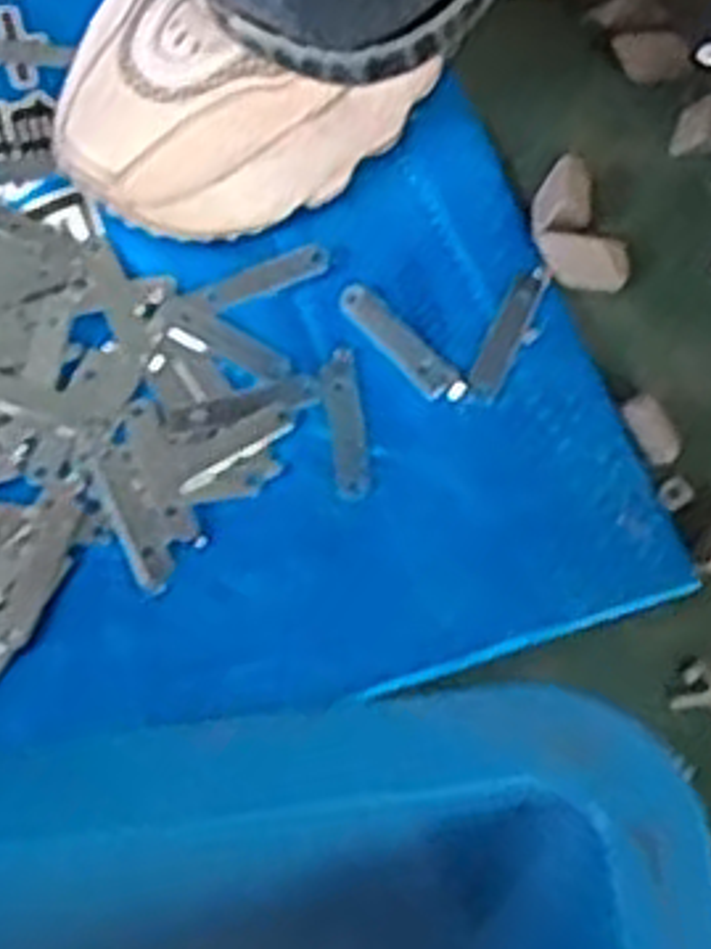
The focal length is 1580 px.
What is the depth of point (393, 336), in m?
0.511
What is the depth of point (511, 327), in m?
0.508
